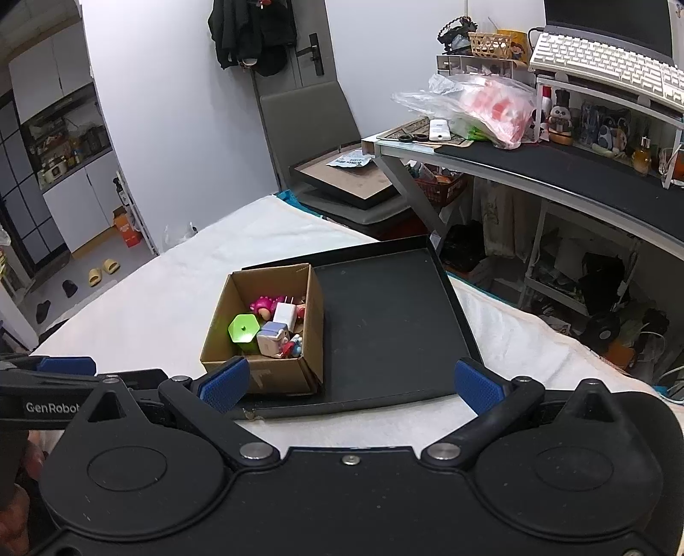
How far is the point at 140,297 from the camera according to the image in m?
0.706

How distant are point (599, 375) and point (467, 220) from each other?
788 mm

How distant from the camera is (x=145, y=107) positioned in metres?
1.257

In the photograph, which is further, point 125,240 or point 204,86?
point 125,240

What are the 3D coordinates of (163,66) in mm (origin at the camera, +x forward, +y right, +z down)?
(1198, -1017, -1170)

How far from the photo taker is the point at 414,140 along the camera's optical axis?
1.915 ft

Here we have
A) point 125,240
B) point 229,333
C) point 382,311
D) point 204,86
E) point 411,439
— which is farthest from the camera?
point 125,240

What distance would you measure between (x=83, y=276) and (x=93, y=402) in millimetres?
2630

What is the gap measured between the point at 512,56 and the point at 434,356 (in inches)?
29.28

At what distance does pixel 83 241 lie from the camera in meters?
2.105

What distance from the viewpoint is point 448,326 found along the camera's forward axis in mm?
511

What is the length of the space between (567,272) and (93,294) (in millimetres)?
2445

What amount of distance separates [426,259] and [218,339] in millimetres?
426

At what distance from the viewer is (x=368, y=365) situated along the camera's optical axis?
0.476 m

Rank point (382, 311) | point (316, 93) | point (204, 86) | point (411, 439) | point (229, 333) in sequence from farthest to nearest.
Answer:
point (204, 86) > point (316, 93) > point (382, 311) > point (229, 333) > point (411, 439)

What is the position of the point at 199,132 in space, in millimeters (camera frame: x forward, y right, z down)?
(1532, -873, -864)

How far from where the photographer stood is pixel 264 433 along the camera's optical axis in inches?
16.00

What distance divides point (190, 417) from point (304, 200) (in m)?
1.023

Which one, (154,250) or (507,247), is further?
(154,250)

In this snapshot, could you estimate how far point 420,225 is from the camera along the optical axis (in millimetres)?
1077

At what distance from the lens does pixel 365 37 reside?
3.089 ft

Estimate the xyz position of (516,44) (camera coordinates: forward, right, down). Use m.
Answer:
(0.551, 0.415, -0.601)

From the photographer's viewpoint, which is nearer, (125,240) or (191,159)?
(191,159)
